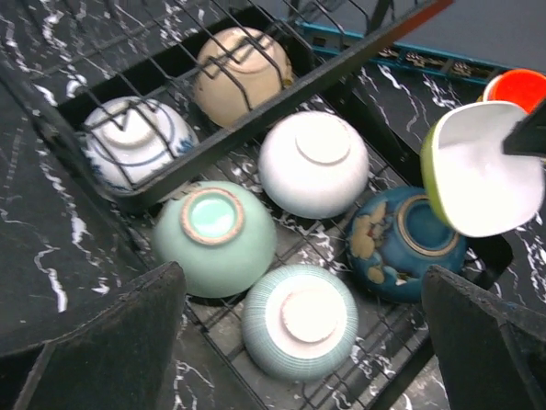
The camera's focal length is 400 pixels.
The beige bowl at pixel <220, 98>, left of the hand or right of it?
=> Left.
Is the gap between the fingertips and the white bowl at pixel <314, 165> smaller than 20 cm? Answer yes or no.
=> No
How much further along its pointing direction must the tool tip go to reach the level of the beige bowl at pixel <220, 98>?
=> Around 0.283 m to go.
